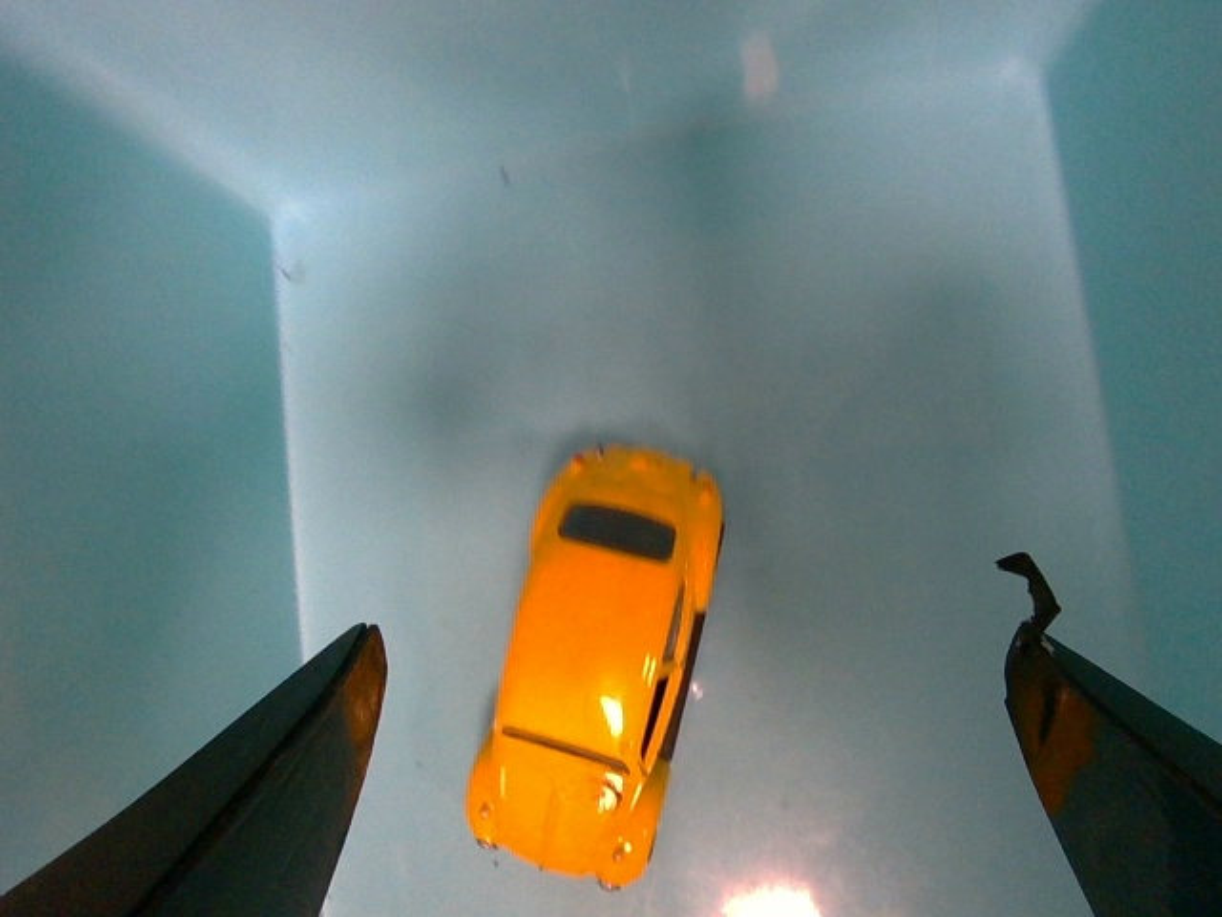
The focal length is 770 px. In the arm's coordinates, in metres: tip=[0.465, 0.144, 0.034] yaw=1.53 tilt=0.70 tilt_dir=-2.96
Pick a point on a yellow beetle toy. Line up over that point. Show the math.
Yellow beetle toy: at (596, 669)
Going straight down, the gripper lands at: (700, 616)
Offset right in the picture ≈ -0.021 m
Offset up in the picture ≈ -0.011 m
Picture right, in the arm's axes = (cos(yaw), sin(yaw)) = (cos(1.53), sin(1.53)) = (0.041, 0.999)
Picture up, in the arm's axes = (-sin(yaw), cos(yaw)) = (-0.999, 0.041)
Move = offset right × picture right + offset up × picture up = -0.021 × (0.041, 0.999) + (-0.011) × (-0.999, 0.041) = (0.010, -0.021) m
Target = tip + move = (0.465, 0.144) + (0.010, -0.021) = (0.475, 0.123) m
Length of the move = √(0.010² + (-0.021)²) = 0.023 m
Lined up to begin with (within 0.02 m)? 0.023 ≥ 0.02, so no
